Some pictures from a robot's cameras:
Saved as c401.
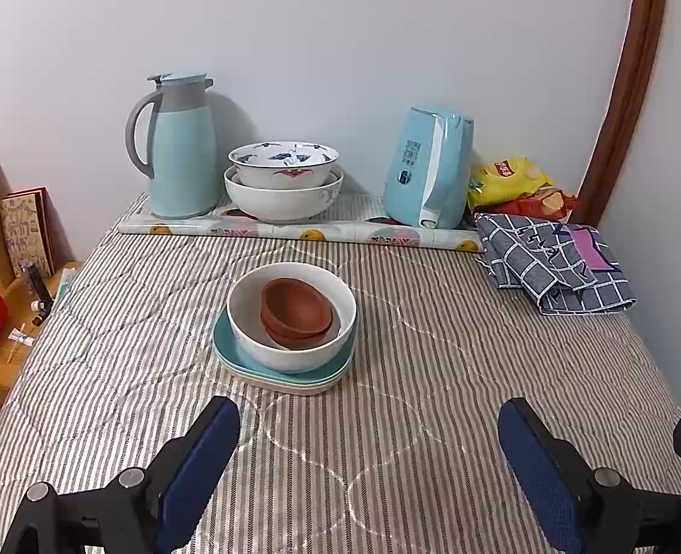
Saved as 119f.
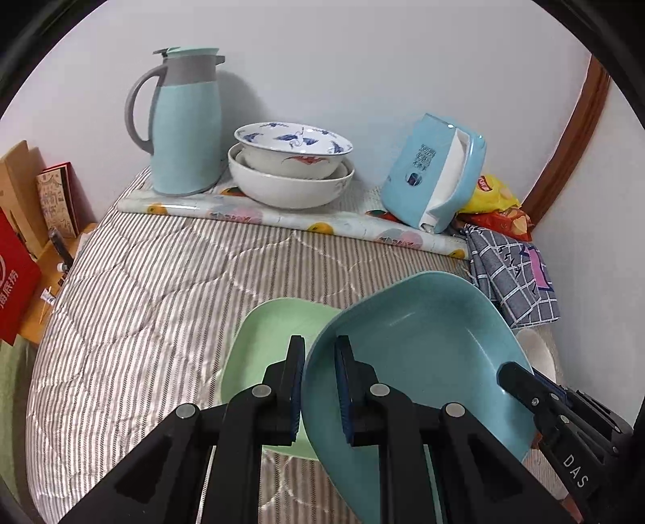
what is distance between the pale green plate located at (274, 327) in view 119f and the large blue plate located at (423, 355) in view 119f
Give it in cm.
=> 14.5 centimeters
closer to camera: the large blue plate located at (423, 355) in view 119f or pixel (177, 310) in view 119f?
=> The large blue plate located at (423, 355) in view 119f
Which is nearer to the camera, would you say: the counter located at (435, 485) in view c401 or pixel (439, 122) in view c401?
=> The counter located at (435, 485) in view c401
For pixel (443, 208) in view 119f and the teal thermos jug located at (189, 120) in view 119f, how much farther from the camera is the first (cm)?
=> 6.8 centimeters
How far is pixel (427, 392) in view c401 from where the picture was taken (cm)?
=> 36.3 centimeters
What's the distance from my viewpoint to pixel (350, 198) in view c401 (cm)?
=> 70.3 centimeters
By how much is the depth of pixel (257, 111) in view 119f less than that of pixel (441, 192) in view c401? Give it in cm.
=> 15.1 centimeters
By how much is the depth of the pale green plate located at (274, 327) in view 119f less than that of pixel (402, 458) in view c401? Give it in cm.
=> 6.6 centimeters
